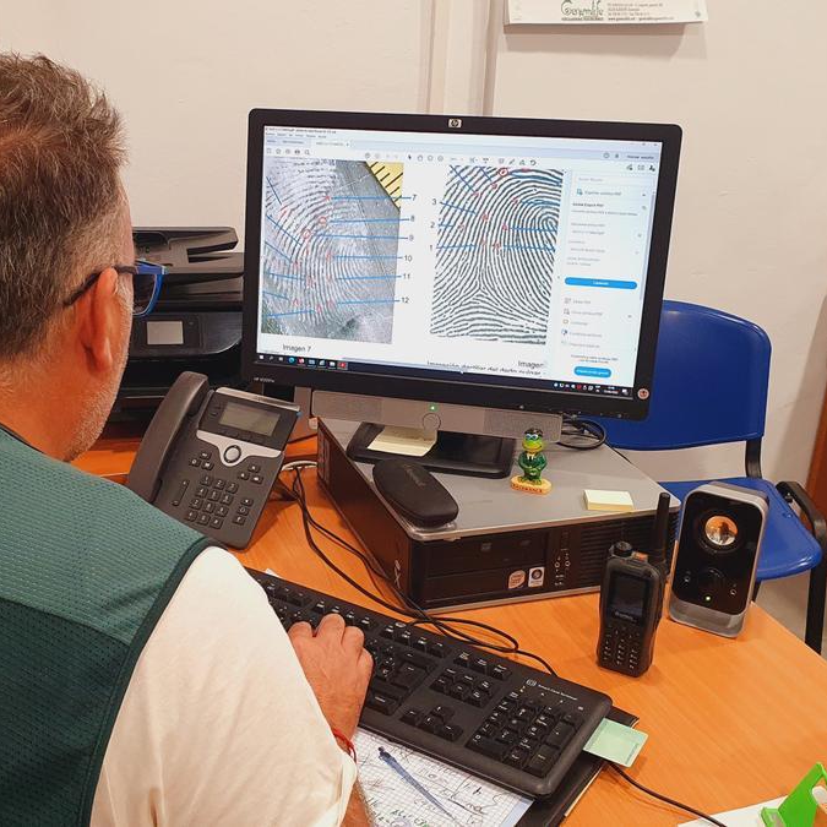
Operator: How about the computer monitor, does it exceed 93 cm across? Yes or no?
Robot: No
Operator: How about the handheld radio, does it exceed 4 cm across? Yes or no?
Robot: Yes
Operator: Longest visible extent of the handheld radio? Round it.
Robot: 18 cm
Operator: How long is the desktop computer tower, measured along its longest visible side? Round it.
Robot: 37 cm
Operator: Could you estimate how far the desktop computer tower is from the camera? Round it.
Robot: 161 cm
